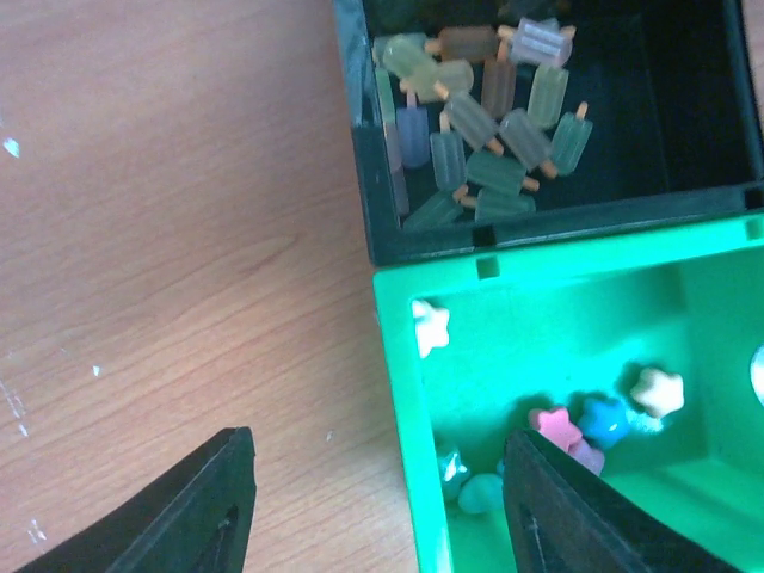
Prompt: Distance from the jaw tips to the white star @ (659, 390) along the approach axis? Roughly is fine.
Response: Approx. 10 centimeters.

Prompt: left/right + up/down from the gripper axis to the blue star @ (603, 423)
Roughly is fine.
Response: 10 centimeters to the right, then 7 centimeters down.

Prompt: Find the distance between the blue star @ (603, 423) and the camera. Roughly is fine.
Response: Approx. 21 centimeters.

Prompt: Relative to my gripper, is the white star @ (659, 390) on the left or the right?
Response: Right.

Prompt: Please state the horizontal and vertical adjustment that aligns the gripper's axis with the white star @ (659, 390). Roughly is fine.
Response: 13 centimeters to the right, then 6 centimeters down.

